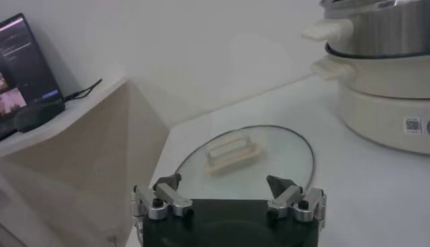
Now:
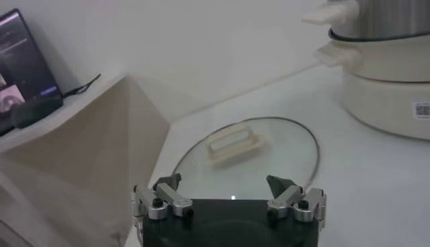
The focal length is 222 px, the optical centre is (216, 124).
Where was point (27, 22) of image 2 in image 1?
[31, 26]
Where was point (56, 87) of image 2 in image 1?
[57, 91]
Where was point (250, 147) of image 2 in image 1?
[249, 156]
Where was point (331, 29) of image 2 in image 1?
[328, 44]
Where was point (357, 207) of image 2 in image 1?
[350, 216]
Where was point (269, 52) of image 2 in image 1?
[268, 61]
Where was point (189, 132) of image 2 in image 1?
[189, 138]
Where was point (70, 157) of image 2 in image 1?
[69, 159]
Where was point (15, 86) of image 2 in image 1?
[16, 89]
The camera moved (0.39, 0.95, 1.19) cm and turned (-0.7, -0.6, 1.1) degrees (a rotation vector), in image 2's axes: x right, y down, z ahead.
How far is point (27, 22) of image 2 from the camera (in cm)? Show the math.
In image 1: (31, 26)
Lens distortion: small
With the camera's turn undone = (31, 26) rotated by (0.7, 0.6, -1.1) degrees = (32, 27)
Disparity in x = 32 - 27 = 5 px, too small to triangulate
Estimated depth ≈ 59.4 cm
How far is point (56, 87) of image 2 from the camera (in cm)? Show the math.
In image 1: (57, 91)
Lens distortion: small
With the camera's turn undone = (57, 91) rotated by (0.7, 0.6, -1.1) degrees = (60, 92)
Disparity in y = 92 - 87 = 5 px, too small to triangulate
Estimated depth ≈ 61.3 cm
